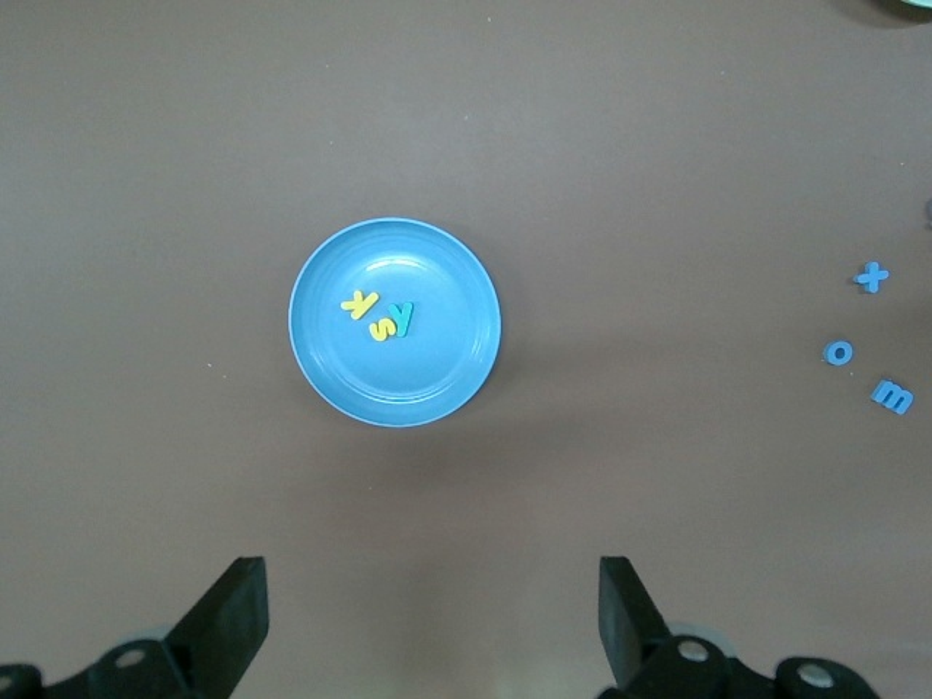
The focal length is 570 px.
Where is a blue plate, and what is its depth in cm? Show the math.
Pixel: (393, 382)
Opposite edges: (290, 322), (500, 322)
Apparent size = 500 - 290 = 210 px
Real size ≈ 19.6 cm
Depth = focal length * real size / apparent size = 570 * 19.6 / 210 = 53.2 cm
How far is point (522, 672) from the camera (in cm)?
63.3
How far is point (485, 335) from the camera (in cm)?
53.9
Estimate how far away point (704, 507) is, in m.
0.596
